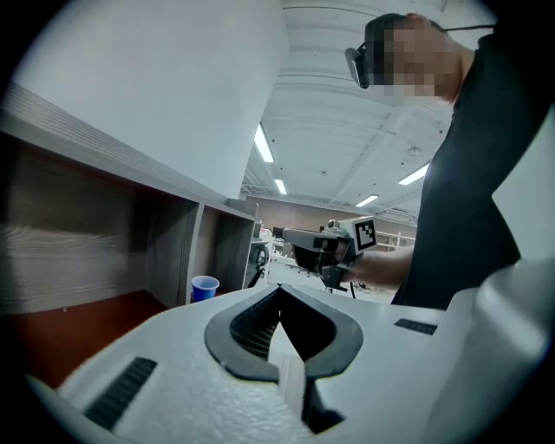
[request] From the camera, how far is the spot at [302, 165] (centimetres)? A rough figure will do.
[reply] About 303 cm from the camera.
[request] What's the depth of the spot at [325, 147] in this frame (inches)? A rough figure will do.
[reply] The depth is 88 in.
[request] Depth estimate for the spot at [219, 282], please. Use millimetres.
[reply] The camera is 429 mm from the spot at [219, 282].
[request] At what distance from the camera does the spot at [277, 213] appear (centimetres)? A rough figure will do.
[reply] That's 456 cm.
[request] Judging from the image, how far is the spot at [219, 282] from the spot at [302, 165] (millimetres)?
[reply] The distance is about 3155 mm.
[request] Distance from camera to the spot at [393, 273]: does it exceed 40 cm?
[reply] no
